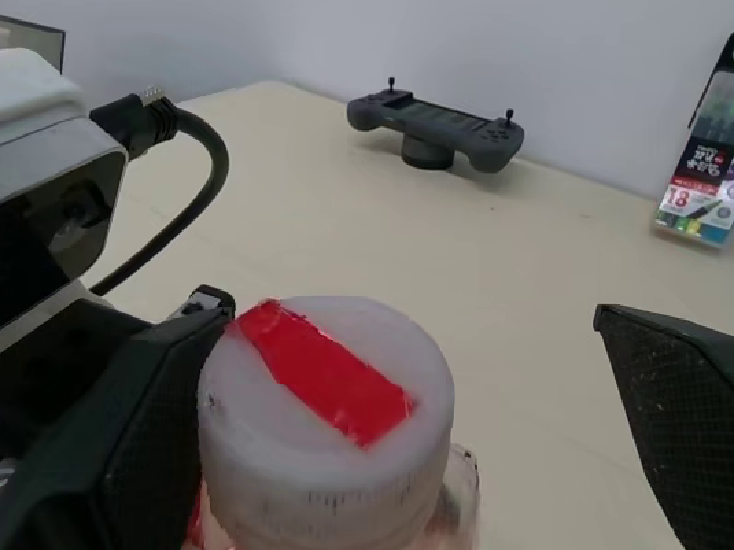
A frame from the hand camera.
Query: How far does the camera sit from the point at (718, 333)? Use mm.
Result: About 78 millimeters.
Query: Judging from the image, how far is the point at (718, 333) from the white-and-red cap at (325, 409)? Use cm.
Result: Estimated: 5.8 centimeters.
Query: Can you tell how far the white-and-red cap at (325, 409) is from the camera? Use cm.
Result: The depth is 8.0 centimeters.
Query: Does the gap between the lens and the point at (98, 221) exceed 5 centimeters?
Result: yes
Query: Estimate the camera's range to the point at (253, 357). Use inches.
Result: Approximately 3.4 inches.
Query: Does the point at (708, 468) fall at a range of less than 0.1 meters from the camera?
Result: yes
